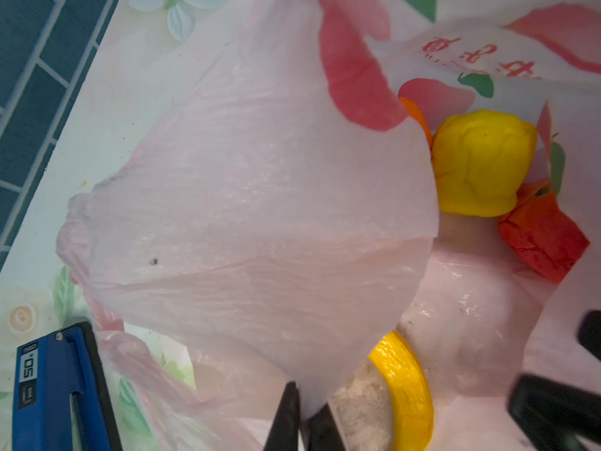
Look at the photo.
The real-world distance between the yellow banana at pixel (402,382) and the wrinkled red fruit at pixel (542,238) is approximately 13.1 cm.
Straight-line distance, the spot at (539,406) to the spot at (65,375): 28.9 cm.
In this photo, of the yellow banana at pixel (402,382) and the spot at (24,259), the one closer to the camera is the yellow banana at pixel (402,382).
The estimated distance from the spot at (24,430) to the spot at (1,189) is 22.2 cm.
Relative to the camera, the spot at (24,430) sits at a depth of 15.8 cm.
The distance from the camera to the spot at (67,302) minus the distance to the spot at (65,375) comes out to 3.7 cm.
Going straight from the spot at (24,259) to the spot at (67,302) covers 6.3 cm.
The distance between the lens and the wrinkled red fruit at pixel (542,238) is 16.6 cm.
